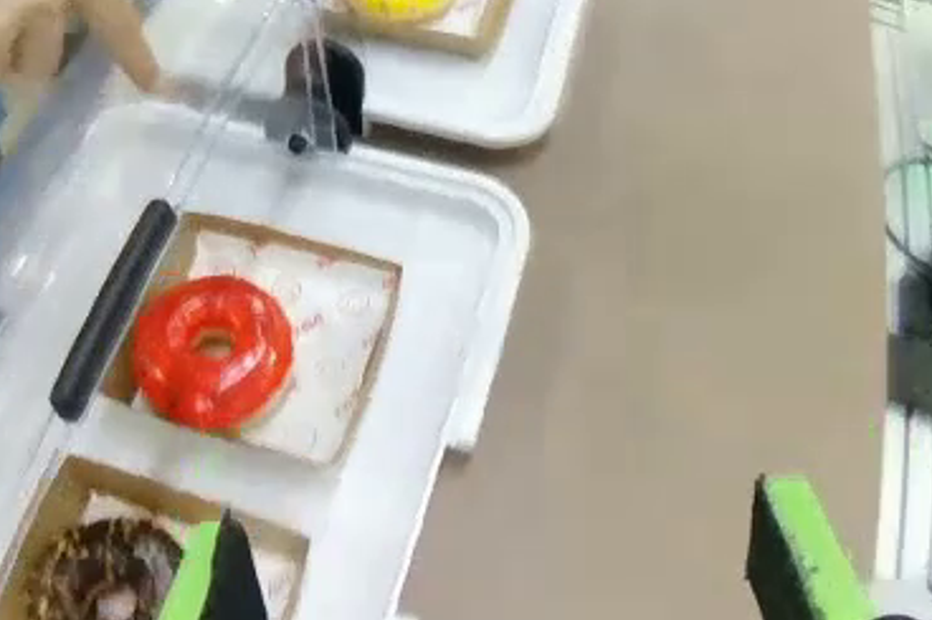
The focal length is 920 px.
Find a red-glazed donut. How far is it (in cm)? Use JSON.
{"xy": [211, 347], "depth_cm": 51.1}
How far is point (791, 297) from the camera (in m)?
0.569
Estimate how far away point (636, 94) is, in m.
0.660
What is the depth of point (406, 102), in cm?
60.4
